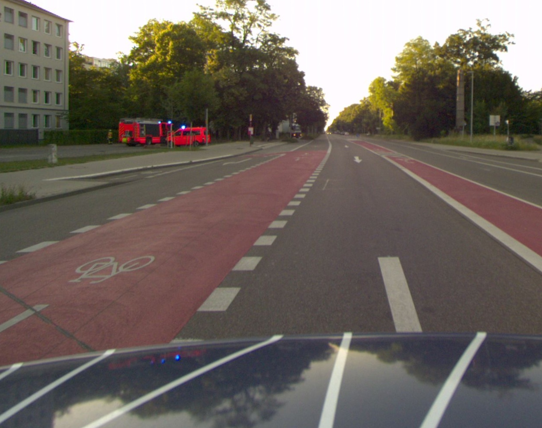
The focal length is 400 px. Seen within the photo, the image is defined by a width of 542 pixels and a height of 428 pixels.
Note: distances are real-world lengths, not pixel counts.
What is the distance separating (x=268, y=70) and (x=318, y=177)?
1680 inches

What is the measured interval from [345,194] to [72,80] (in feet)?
240

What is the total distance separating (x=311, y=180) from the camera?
1355cm

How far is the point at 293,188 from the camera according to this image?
11935mm

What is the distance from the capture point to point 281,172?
16.4 metres

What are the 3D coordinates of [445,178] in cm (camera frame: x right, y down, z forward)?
(623, -117, 1321)

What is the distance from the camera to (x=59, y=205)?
11.3 meters

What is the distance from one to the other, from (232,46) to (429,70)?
3353cm

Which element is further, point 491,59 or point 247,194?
point 491,59

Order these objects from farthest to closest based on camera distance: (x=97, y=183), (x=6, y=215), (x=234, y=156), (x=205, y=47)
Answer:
1. (x=205, y=47)
2. (x=234, y=156)
3. (x=97, y=183)
4. (x=6, y=215)

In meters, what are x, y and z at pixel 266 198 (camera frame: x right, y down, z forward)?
(-0.04, -0.42, 10.46)

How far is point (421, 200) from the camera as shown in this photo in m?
9.09

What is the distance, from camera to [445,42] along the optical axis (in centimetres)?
5783

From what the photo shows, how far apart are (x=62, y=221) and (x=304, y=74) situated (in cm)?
4949

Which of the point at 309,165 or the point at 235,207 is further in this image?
the point at 309,165

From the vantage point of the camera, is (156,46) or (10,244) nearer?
(10,244)

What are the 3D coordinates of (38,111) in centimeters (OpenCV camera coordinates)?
(-2989, -1398, 5746)

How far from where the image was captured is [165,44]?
197ft

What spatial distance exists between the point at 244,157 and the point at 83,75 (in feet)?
187

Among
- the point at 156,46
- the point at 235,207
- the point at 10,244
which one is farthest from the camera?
the point at 156,46

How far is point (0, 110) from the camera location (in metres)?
52.9

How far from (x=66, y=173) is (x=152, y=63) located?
47.4 metres

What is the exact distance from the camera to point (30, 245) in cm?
739
